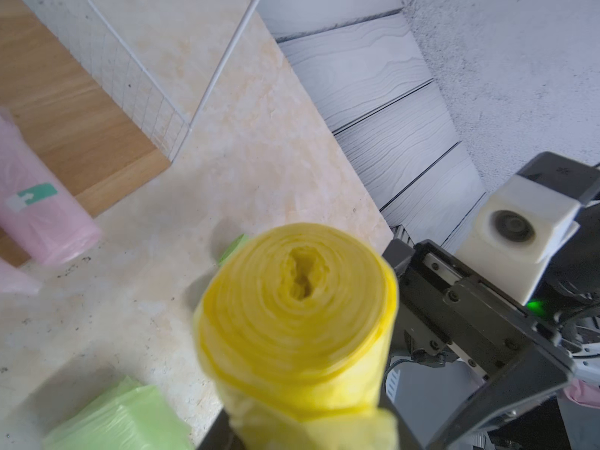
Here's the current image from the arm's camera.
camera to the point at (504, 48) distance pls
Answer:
roughly 16.8 inches
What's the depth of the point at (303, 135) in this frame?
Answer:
roughly 20.3 inches
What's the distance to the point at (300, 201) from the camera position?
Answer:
roughly 17.9 inches
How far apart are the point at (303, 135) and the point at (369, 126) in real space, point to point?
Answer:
roughly 6.9 inches
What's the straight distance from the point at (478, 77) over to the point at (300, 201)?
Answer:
roughly 14.9 inches
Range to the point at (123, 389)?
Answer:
roughly 8.2 inches
